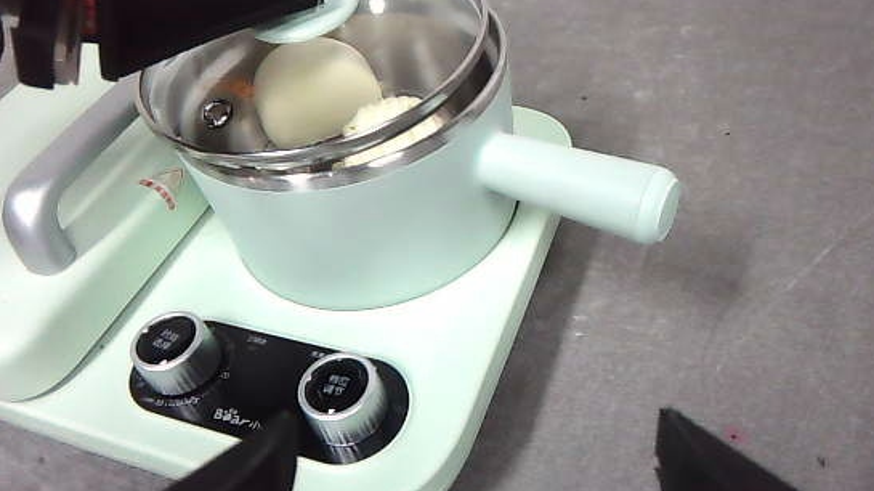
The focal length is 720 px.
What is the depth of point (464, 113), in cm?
29.3
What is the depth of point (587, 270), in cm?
40.8
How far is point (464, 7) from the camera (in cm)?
34.1
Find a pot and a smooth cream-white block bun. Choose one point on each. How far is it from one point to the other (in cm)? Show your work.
Pot: at (369, 217), depth: about 29.6 cm
Smooth cream-white block bun: at (311, 84), depth: about 35.7 cm
Difference across the image: about 7.9 cm
Depth difference = 35.7 - 29.6 = 6.1 cm
Distance = sqrt(difference across the image^2 + depth difference^2) = sqrt(7.9^2 + 6.1^2) = 10.0 cm
